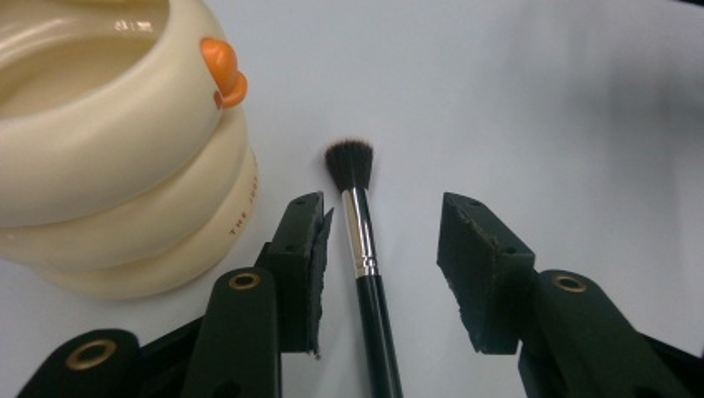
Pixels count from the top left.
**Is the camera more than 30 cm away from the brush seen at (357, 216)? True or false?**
false

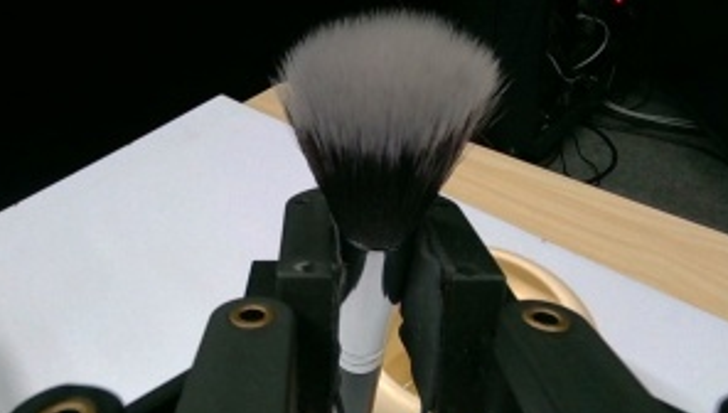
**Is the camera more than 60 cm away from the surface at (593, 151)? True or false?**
true

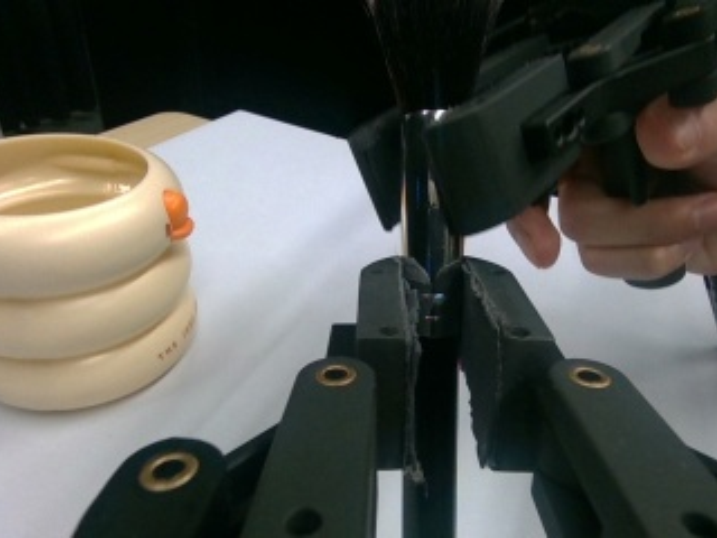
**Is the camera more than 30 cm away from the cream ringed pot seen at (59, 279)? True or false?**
false

